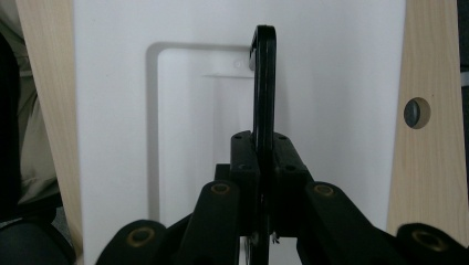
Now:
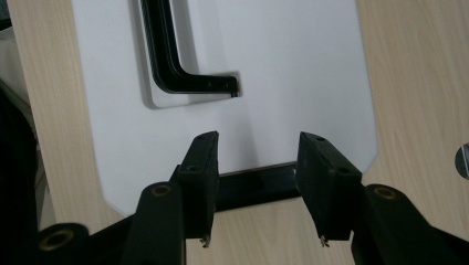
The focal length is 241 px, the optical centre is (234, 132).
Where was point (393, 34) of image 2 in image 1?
out of view
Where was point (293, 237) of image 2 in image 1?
hidden
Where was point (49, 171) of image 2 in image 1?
[39, 87]
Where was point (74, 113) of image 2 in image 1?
[67, 32]
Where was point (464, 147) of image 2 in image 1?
[411, 101]
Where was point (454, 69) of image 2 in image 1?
[413, 33]
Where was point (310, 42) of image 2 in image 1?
out of view
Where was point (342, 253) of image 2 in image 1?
hidden
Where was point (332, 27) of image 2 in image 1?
out of view
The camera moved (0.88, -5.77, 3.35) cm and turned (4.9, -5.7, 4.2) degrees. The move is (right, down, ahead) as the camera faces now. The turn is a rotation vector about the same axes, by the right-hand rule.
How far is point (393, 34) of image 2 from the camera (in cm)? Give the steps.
Match in image 1: out of view, so can't triangulate
Estimated depth ≈ 30.8 cm
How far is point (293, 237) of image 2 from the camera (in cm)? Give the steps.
Match in image 1: hidden, so can't triangulate
Estimated depth ≈ 29.1 cm
